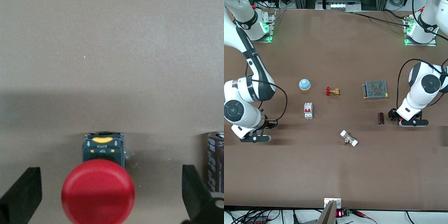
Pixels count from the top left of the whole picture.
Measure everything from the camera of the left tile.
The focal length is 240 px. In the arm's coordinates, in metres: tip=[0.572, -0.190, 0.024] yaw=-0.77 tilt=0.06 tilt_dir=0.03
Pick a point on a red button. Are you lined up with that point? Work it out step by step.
Red button: at (98, 192)
Spot straight below the gripper: (112, 171)
Offset right in the image: about -0.006 m
Offset up in the image: about 0.007 m (measured parallel to the ground, though from here the point appears below the landing spot)
Image right, in the arm's axes = (cos(yaw), sin(yaw)) = (cos(-0.77), sin(-0.77)) = (0.718, -0.696)
Image up, in the arm's axes = (-sin(yaw), cos(yaw)) = (0.696, 0.718)
Move = offset right * image right + offset up * image up = -0.006 * (0.718, -0.696) + 0.007 * (0.696, 0.718) = (0.001, 0.009) m
Target = tip + move = (0.572, -0.190) + (0.001, 0.009) = (0.573, -0.181) m
Distance to move = sqrt(0.001^2 + 0.009^2) = 0.009 m
Lined up (within 0.02 m)? 0.009 < 0.02, so yes
